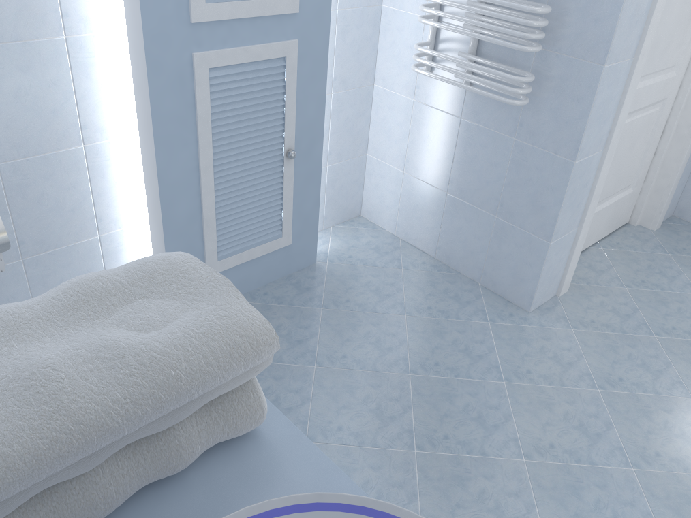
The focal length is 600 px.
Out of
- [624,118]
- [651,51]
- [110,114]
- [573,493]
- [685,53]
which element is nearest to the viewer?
[573,493]

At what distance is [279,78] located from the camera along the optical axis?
6.78ft

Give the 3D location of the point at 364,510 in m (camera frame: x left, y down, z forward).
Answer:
(-0.02, 0.23, 0.56)

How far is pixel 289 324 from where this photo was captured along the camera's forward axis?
2293 millimetres

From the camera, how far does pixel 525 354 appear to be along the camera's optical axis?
225 cm

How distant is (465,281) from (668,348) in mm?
822

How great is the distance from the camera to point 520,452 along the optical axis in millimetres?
1858

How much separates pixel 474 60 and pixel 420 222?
79 centimetres

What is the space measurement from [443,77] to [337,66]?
0.49 m

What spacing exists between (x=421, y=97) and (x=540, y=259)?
32.4 inches

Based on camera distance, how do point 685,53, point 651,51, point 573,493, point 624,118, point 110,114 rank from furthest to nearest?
point 685,53, point 651,51, point 624,118, point 110,114, point 573,493

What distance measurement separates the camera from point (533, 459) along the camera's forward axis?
1.84 meters

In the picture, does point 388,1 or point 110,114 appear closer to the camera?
point 110,114

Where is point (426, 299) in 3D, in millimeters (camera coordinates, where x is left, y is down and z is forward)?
(-336, 169, 2493)

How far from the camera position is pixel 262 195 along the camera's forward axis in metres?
2.26

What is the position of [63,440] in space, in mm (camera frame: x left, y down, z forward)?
(230, 148, 494)

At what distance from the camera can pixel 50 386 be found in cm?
52

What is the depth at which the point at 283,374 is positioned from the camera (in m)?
2.06

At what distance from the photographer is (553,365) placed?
7.25 ft

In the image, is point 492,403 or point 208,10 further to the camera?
point 492,403

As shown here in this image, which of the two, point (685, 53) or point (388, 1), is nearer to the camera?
point (388, 1)

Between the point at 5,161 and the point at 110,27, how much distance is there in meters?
0.50

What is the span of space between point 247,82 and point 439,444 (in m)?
1.31
